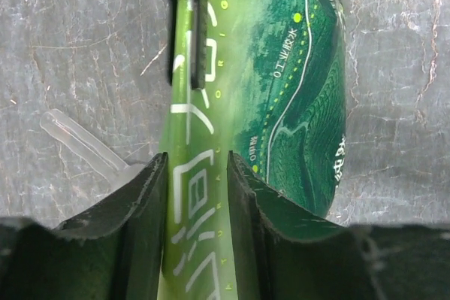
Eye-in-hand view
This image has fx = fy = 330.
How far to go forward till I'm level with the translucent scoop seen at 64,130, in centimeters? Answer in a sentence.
The approach depth from the fingertips to the translucent scoop seen at 64,130 is about 17 cm.
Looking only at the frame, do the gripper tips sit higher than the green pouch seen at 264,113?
No.
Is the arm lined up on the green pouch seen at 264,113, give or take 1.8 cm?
No.
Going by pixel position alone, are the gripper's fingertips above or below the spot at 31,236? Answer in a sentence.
In the picture, the gripper's fingertips are above the spot at 31,236.
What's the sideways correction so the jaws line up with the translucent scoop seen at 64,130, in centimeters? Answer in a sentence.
The arm's lateral step to align the jaws with the translucent scoop seen at 64,130 is 17 cm to the left.
